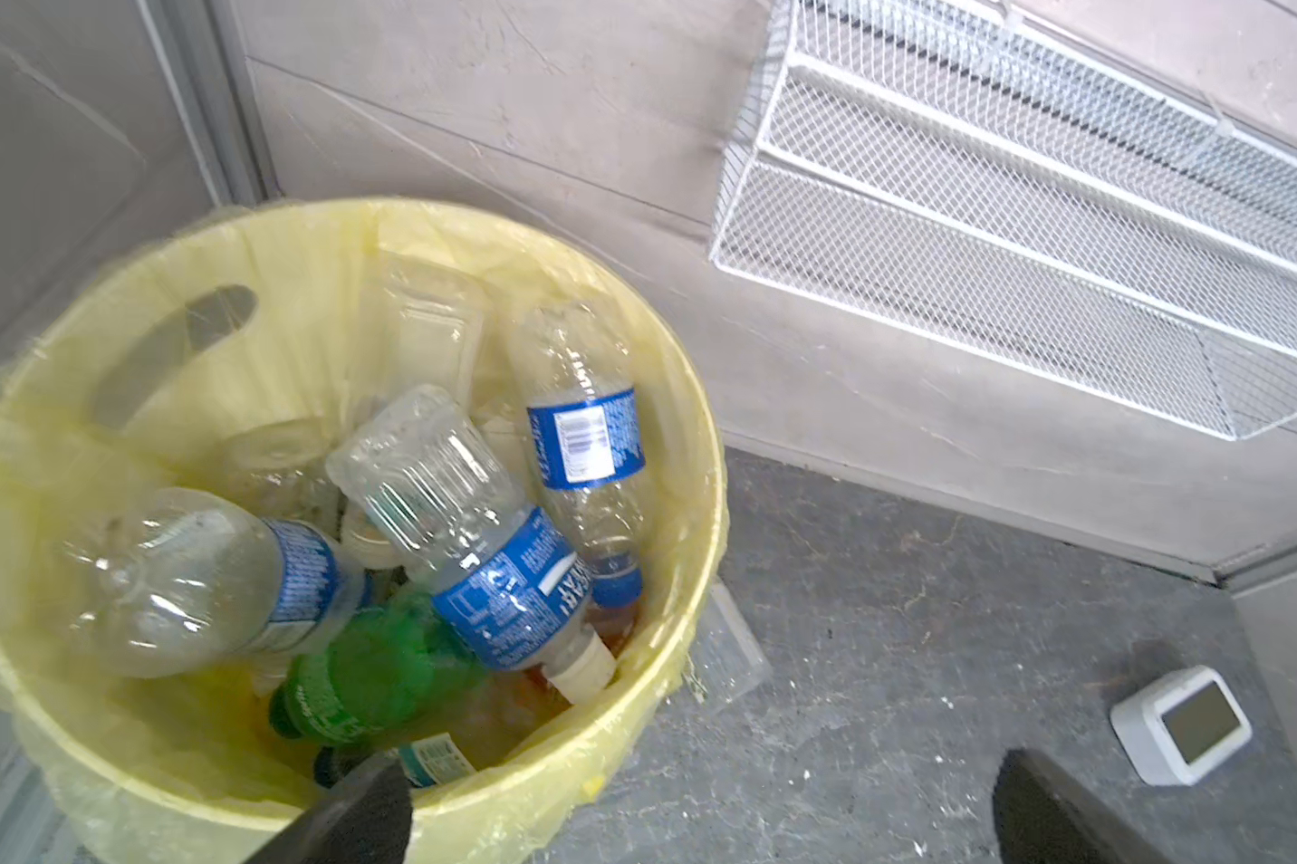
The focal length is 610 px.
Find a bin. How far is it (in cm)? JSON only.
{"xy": [202, 343], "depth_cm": 28.4}
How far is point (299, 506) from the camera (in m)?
0.326
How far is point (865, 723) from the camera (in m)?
0.559
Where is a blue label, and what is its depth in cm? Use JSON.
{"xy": [516, 600], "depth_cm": 26.8}
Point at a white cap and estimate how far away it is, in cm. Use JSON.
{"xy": [365, 554], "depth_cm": 34.0}
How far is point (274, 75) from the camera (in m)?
0.432
